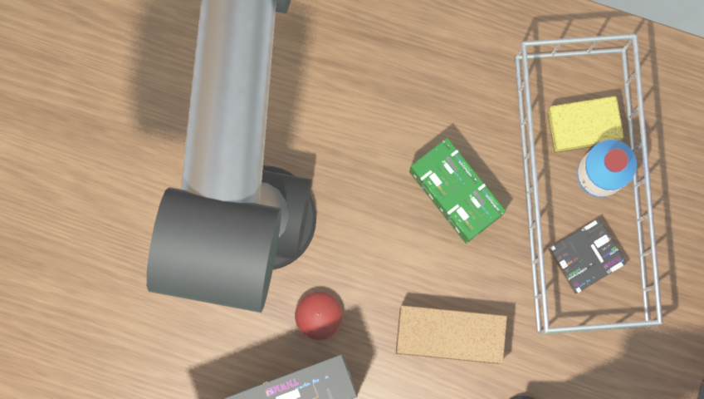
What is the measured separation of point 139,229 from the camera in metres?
2.292

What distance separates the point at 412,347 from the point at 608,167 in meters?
0.350

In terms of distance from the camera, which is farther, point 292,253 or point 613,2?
point 613,2

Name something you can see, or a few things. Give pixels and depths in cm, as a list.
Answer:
- bottle [606, 168]: 216.4 cm

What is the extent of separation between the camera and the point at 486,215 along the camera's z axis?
7.285 feet

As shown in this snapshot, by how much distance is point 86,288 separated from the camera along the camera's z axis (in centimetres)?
228.3

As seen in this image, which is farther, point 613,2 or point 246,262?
point 613,2

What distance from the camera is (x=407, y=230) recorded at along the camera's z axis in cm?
228.9

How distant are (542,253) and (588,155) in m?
0.146

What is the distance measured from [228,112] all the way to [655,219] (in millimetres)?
799

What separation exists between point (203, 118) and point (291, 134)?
0.583 meters

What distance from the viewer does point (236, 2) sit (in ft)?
5.875

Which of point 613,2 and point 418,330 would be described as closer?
point 418,330

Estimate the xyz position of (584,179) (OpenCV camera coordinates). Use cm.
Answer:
(31.7, -2.8, 223.8)

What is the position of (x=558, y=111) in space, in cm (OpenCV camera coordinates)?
(28.4, -12.1, 226.7)

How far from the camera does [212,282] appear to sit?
1646 mm

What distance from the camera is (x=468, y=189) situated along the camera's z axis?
222.4 cm

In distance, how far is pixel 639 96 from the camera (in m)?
2.203
